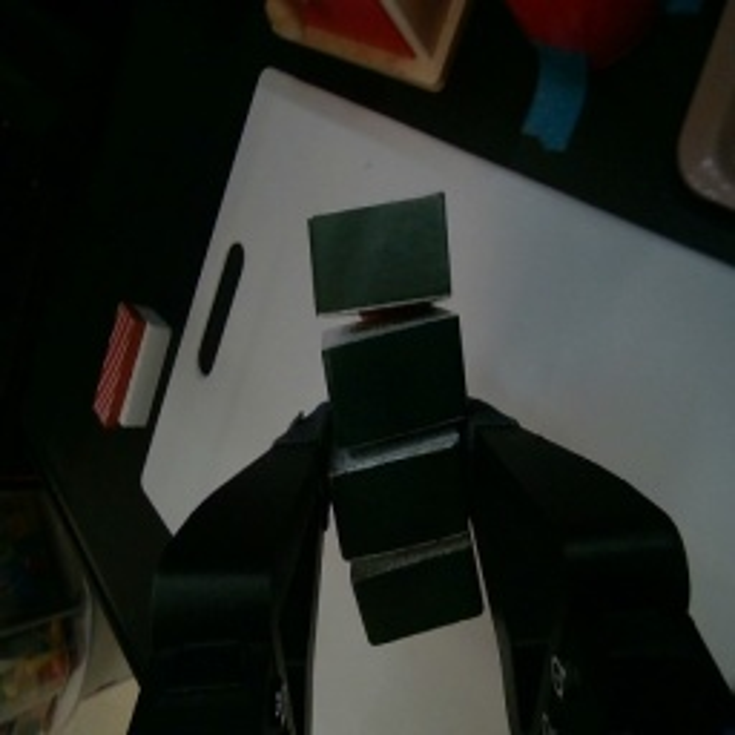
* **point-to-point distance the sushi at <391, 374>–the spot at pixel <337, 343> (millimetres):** 14
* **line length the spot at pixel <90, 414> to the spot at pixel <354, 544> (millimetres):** 439
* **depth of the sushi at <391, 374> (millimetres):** 110
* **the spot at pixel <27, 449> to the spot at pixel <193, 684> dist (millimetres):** 599
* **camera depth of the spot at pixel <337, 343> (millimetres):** 110
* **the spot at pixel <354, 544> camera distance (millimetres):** 114
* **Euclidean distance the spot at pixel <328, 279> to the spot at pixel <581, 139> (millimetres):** 167
